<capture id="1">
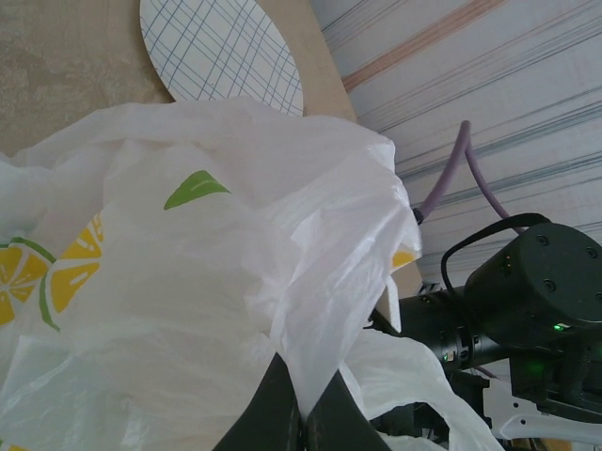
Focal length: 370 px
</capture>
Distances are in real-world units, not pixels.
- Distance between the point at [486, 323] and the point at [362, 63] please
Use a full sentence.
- The distance from the point at [486, 323] to the point at [362, 63] is 626 millimeters.
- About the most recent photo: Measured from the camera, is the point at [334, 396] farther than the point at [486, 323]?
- no
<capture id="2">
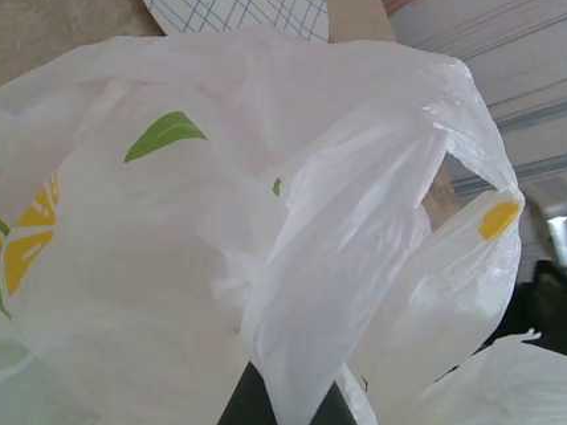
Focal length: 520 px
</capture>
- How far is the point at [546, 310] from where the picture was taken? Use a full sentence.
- Seen from the camera, the point at [546, 310] lies at a depth of 310 millimeters.
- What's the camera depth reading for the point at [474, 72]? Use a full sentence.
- Judging by eye, the point at [474, 72] is 713 millimeters from the camera.
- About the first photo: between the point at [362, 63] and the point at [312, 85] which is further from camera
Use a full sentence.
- Depth comparison of the point at [362, 63] and the point at [312, 85]: the farther is the point at [362, 63].
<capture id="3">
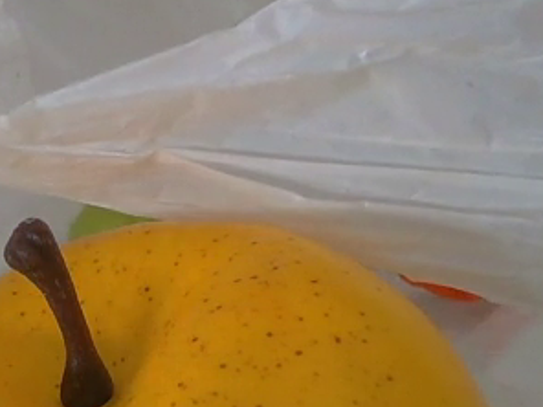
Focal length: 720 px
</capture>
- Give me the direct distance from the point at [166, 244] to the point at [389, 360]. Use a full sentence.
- Measured point to point, the point at [166, 244] and the point at [389, 360] are 36 millimeters apart.
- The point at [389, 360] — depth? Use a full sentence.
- The range from the camera to the point at [389, 360] is 83 millimeters.
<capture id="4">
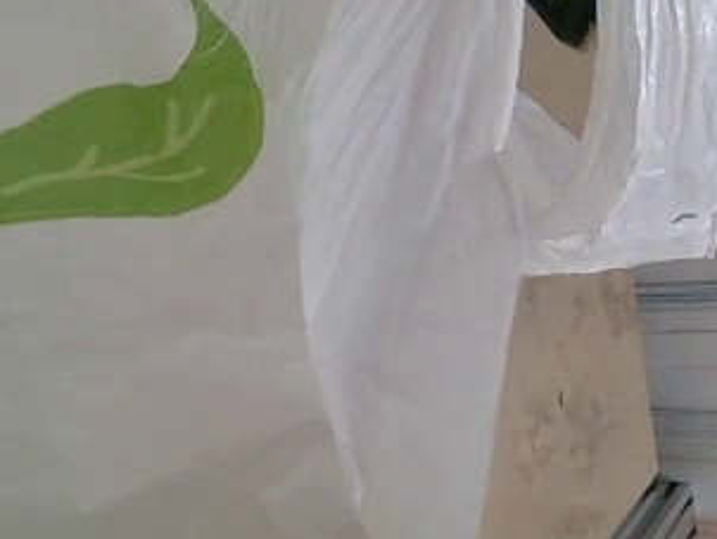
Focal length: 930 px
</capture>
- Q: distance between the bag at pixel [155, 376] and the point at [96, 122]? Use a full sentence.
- The straight-line distance between the bag at pixel [155, 376] and the point at [96, 122] is 91 millimeters.
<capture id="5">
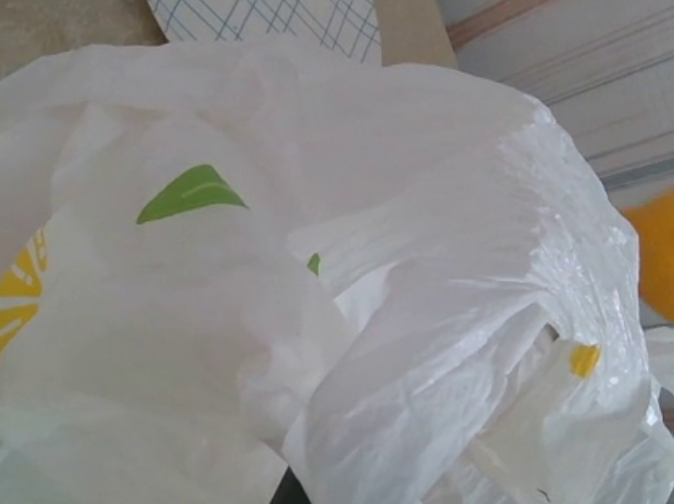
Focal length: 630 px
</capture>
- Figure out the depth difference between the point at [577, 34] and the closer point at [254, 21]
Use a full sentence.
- The distance from the camera to the point at [577, 34] exceeds that to the point at [254, 21] by 215 millimeters.
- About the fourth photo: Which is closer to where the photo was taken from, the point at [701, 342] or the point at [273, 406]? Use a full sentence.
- Measured from the camera, the closer of the point at [701, 342] and the point at [273, 406] is the point at [273, 406].
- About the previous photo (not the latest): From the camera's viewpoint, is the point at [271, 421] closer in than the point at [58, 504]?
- no
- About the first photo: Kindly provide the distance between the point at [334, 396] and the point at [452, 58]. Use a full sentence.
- The point at [452, 58] lies at a distance from the point at [334, 396] of about 702 millimeters.
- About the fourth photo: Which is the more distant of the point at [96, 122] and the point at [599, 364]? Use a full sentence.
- Measured from the camera, the farther of the point at [96, 122] and the point at [599, 364] is the point at [599, 364].
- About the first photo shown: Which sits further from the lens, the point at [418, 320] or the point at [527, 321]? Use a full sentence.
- Given the point at [527, 321] and the point at [418, 320], the farther one from the lens is the point at [418, 320].
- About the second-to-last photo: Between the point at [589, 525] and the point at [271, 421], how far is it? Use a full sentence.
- The 3D distance between the point at [271, 421] and the point at [589, 525] comes to 342 millimeters.
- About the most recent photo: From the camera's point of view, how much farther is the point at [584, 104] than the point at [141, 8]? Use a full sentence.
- Relative to the point at [141, 8], the point at [584, 104] is further back by 302 millimeters.
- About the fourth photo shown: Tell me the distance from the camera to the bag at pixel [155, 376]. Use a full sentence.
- In camera coordinates, the bag at pixel [155, 376] has a depth of 336 millimeters.
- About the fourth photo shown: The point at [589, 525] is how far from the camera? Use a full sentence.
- Along the camera's viewing axis, the point at [589, 525] is 634 millimeters out.
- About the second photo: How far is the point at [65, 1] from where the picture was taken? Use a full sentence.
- In camera coordinates, the point at [65, 1] has a depth of 359 millimeters.
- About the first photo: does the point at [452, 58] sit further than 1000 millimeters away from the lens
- no
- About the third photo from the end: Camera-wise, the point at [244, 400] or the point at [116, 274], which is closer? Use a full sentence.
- Looking at the point at [244, 400] and the point at [116, 274], the camera sits closer to the point at [244, 400].
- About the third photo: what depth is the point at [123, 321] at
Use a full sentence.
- The distance between the lens and the point at [123, 321] is 93 millimeters.
